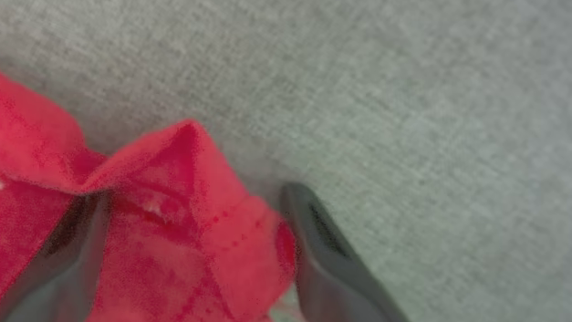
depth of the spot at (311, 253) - 3 in
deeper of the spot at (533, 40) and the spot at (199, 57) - The spot at (533, 40)
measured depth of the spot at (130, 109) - 3 in
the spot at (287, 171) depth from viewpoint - 4 in
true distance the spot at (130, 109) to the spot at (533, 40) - 3 in
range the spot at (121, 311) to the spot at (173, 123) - 2 in
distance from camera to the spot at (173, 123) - 3 in
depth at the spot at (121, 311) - 4 in
